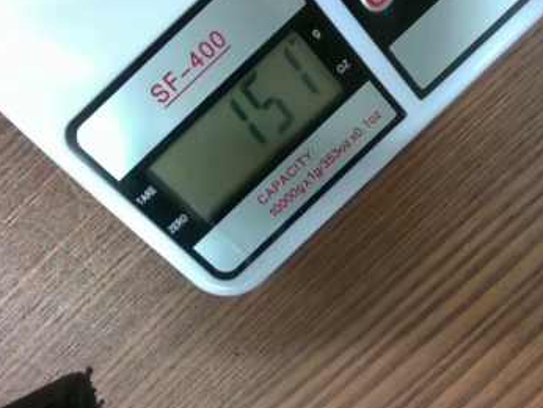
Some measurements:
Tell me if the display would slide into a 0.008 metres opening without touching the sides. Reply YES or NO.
NO.
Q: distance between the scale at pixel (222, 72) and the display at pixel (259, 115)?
0.014 metres.
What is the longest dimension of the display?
0.050 metres.
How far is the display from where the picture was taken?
0.130 metres.
